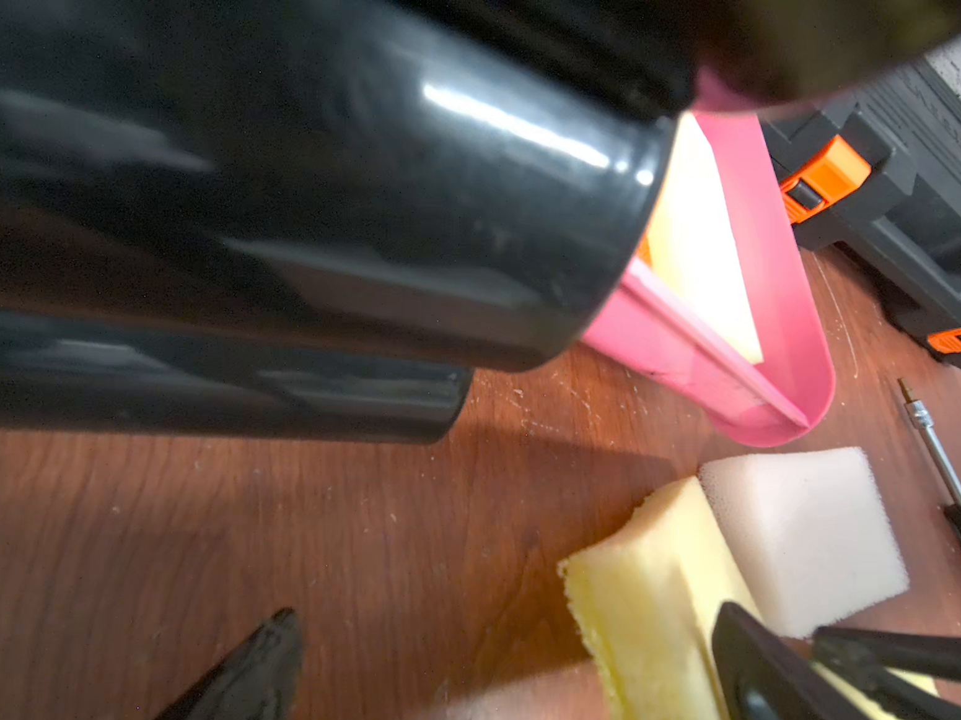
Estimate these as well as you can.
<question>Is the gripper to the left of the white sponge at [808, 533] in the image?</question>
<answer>Yes</answer>
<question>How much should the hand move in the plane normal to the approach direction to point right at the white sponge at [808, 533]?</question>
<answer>Right 13.5 centimetres / down 5.4 centimetres</answer>
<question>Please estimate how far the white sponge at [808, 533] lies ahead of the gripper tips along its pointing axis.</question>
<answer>~7.7 centimetres</answer>
